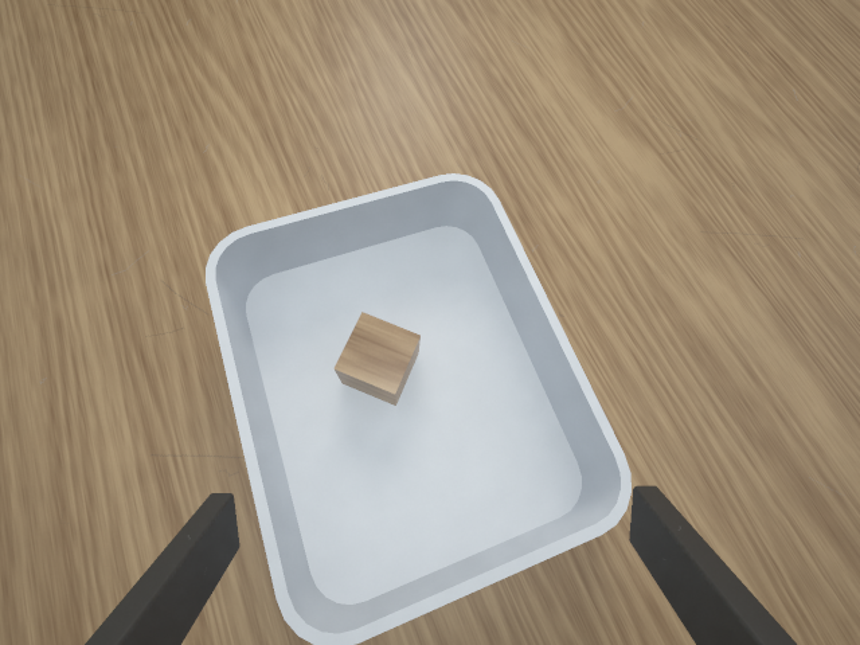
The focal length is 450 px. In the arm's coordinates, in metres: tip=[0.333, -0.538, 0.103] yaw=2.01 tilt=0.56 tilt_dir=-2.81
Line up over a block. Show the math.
Block: at (378, 358)
Going straight down, the gripper lands at: (419, 502)
Gap right in the picture: about -0.019 m
Gap up in the picture: about 0.062 m
Picture right, in the arm's axes = (cos(yaw), sin(yaw)) = (cos(2.01), sin(2.01)) = (-0.425, 0.905)
Picture up, in the arm's axes = (-sin(yaw), cos(yaw)) = (-0.905, -0.425)
Move = gap right * picture right + gap up * picture up = -0.019 * (-0.425, 0.905) + 0.062 * (-0.905, -0.425) = (-0.048, -0.044) m
Goal = tip + move = (0.333, -0.538) + (-0.048, -0.044) = (0.285, -0.582) m
Distance to move = sqrt((-0.048)^2 + (-0.044)^2) = 0.065 m
Already lined up (within 0.02 m)? 0.065 >= 0.02, so no
